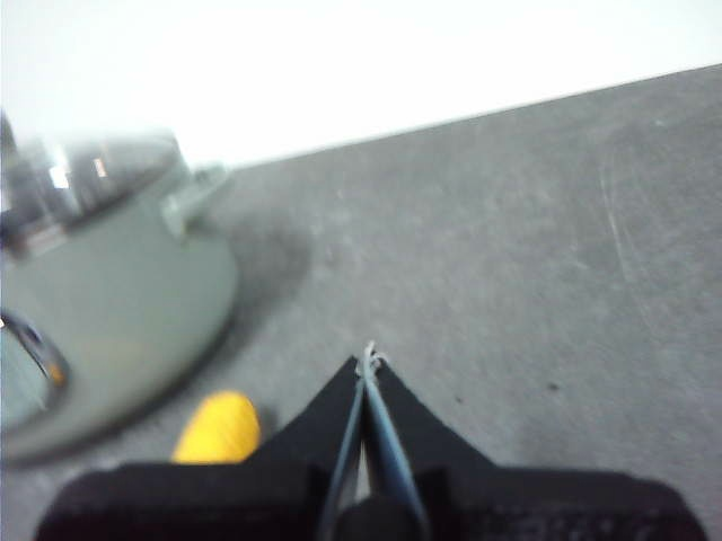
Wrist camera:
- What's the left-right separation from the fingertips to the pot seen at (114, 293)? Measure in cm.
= 15 to the left
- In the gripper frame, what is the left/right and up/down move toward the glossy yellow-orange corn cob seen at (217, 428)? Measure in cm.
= 8 to the left / 11 down
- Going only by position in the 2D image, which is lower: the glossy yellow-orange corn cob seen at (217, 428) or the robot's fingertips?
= the glossy yellow-orange corn cob seen at (217, 428)
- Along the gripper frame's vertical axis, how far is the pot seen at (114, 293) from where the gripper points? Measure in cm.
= 5 down
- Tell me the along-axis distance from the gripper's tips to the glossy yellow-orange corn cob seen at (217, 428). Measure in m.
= 0.11
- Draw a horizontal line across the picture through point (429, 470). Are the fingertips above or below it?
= above
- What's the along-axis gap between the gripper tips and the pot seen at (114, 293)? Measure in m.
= 0.16
